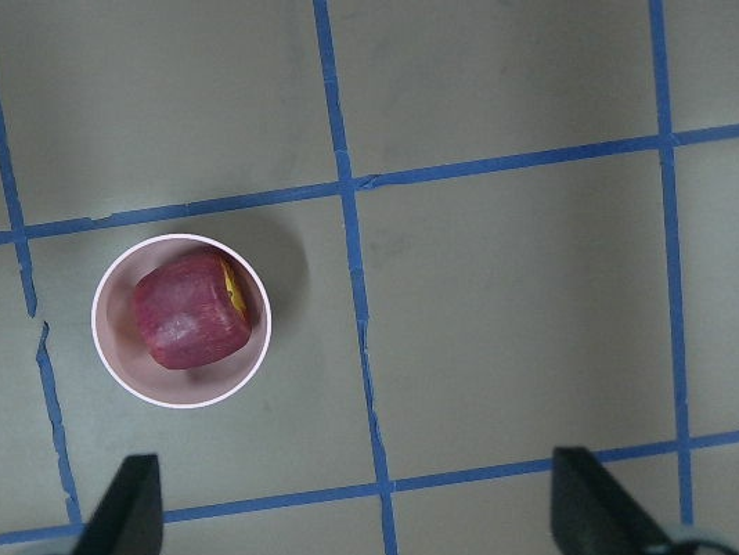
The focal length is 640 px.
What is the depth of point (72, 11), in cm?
44.8
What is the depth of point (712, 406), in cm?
49.4
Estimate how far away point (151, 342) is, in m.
0.416
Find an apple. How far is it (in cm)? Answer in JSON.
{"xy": [188, 307], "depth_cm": 41.1}
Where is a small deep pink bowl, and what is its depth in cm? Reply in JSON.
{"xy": [205, 385], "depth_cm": 44.5}
